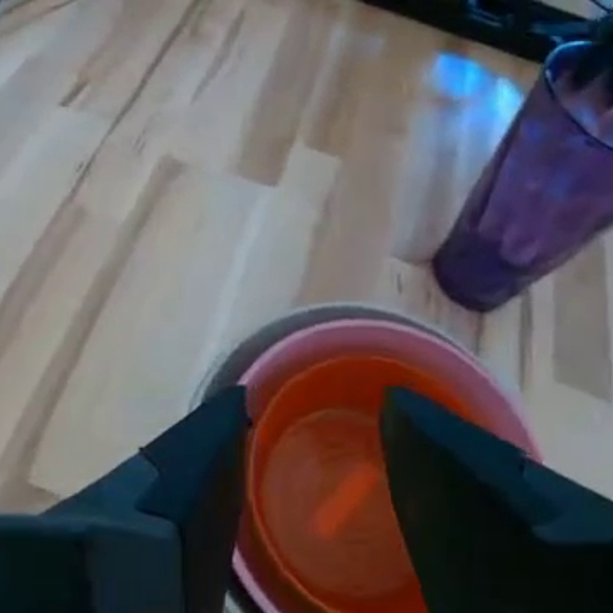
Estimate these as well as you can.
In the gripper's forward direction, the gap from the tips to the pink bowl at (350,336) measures 15.8 centimetres.
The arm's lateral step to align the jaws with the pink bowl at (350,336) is 3.5 centimetres right.
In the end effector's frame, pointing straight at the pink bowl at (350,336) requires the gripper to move down.
